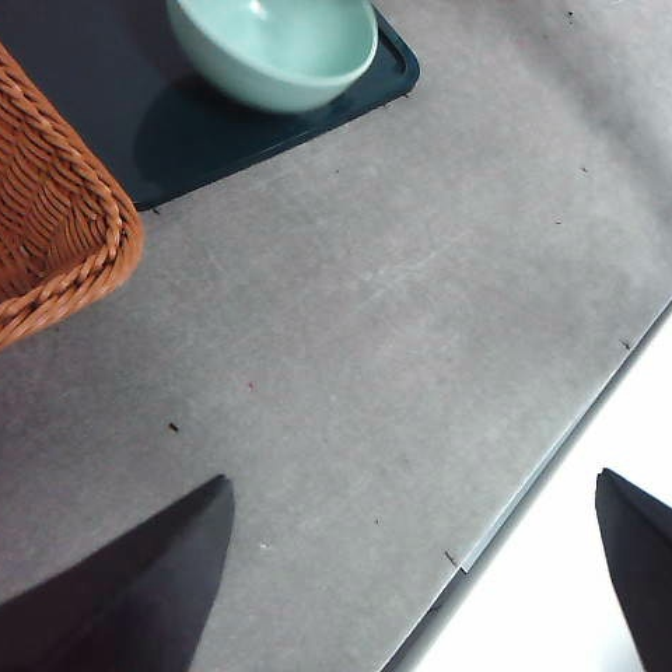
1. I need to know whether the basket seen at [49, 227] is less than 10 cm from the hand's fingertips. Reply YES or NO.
NO.
